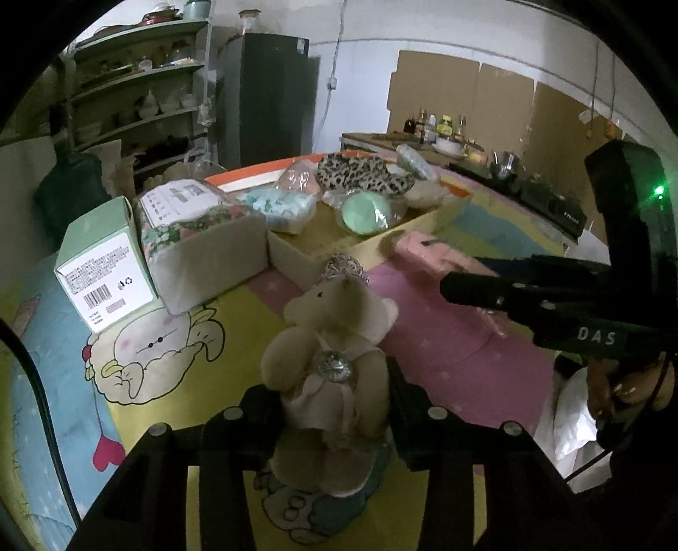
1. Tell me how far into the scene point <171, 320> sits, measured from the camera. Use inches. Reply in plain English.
The distance from the camera to point <171, 320> is 6.1 in.
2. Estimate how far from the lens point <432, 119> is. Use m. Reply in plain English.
The range from the camera to point <432, 119> is 1.222 m.
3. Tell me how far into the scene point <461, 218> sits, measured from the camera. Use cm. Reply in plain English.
From where the picture was taken, point <461, 218> is about 32.4 cm away.
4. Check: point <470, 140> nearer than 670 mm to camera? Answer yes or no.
No.
